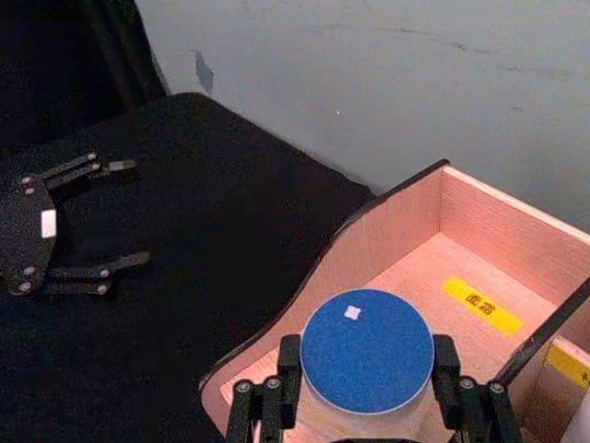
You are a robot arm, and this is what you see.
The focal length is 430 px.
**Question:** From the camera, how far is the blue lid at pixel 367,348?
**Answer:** 13.4 centimeters.

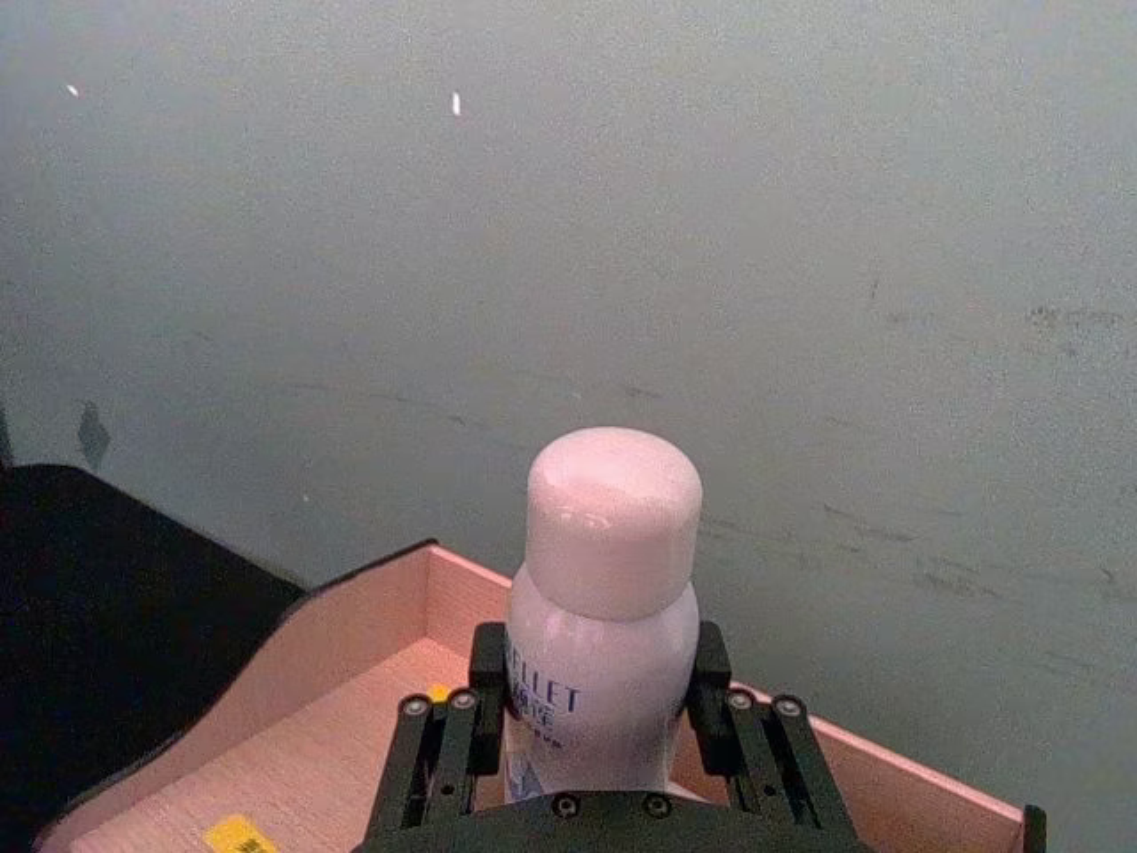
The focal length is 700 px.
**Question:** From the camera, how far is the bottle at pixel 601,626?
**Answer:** 11.3 centimeters.

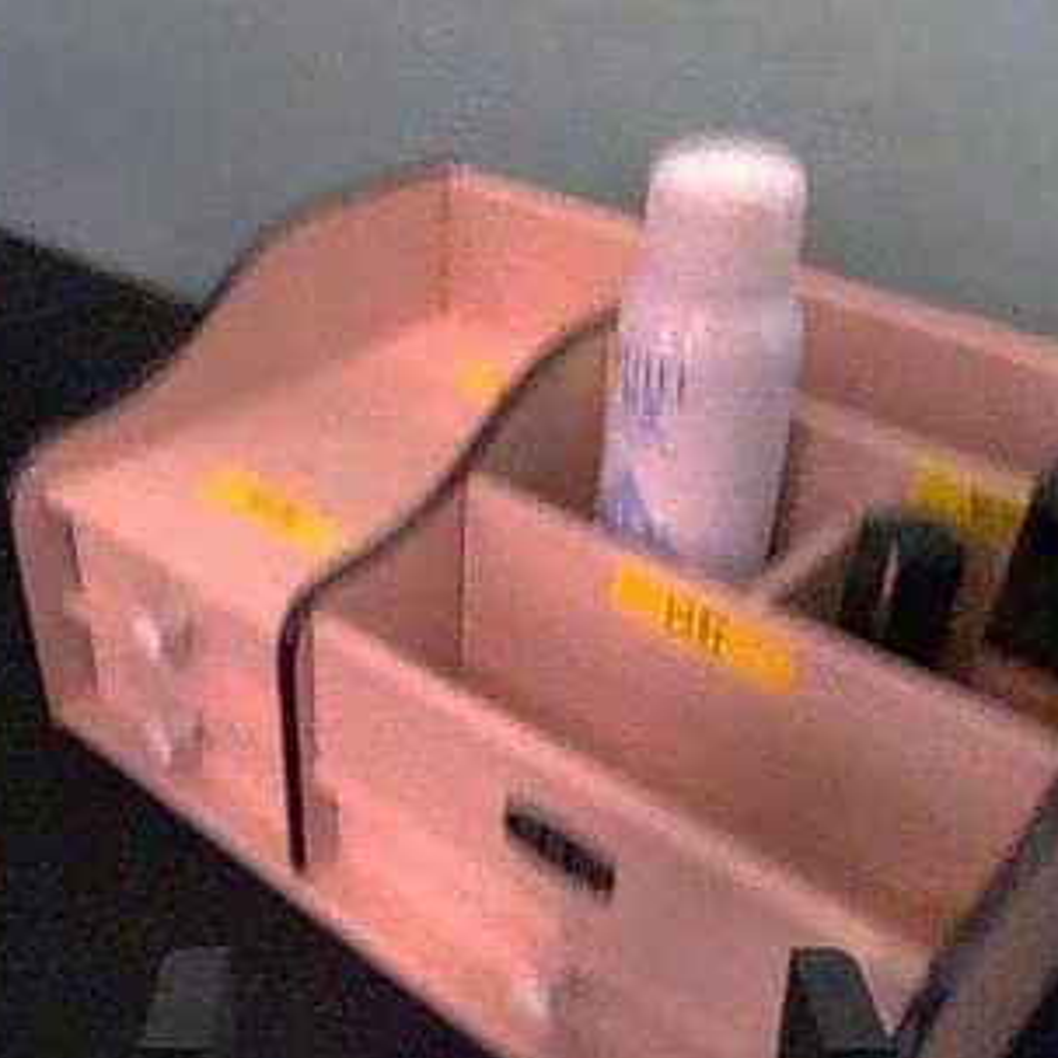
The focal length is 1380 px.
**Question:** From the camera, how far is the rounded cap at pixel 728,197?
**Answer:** 29.5 centimeters.

